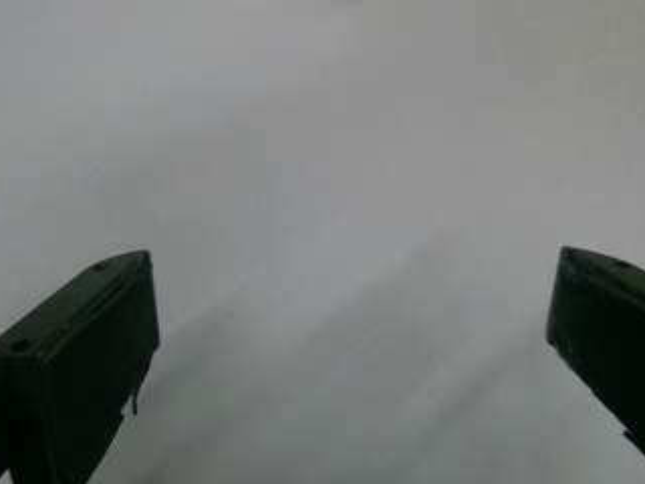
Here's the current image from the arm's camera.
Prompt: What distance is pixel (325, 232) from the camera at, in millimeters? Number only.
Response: 137

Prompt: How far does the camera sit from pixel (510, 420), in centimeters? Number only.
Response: 11.6

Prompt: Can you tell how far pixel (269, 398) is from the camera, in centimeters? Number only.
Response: 11.3

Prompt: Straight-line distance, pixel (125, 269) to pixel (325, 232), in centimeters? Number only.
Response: 7.0

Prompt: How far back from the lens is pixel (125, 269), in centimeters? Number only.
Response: 7.8

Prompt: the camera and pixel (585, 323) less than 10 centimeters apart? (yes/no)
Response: yes

